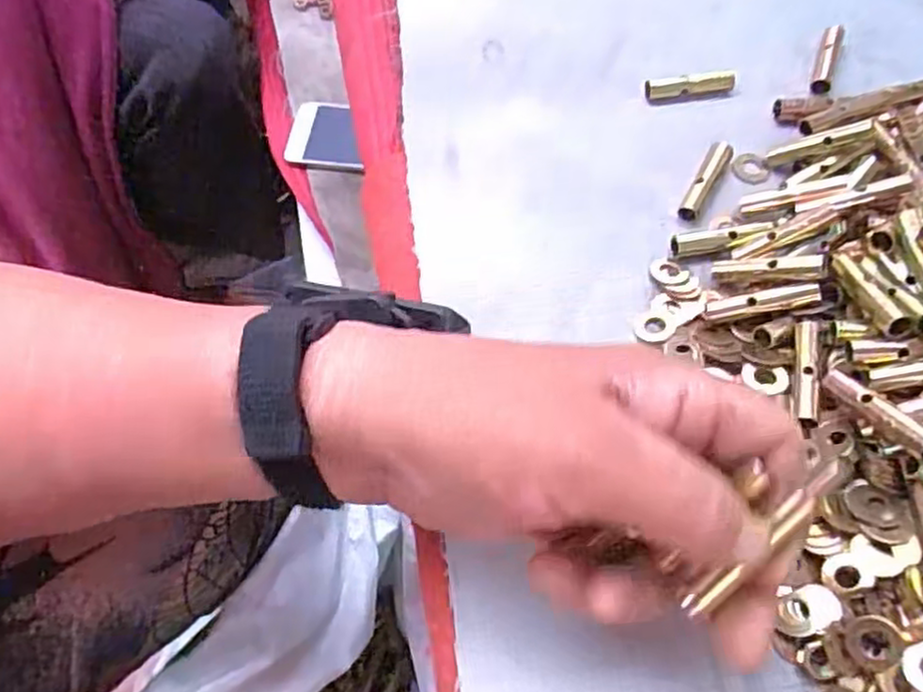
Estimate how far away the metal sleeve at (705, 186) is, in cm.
32.5
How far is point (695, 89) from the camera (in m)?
0.35
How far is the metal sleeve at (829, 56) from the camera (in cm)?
35.9
